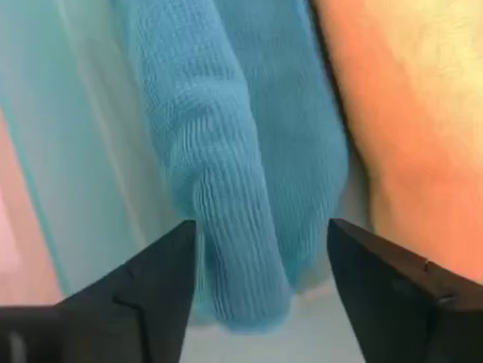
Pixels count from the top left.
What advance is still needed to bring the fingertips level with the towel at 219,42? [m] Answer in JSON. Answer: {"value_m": 0.03}
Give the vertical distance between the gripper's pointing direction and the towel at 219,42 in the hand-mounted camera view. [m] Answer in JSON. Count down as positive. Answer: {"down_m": -0.06}
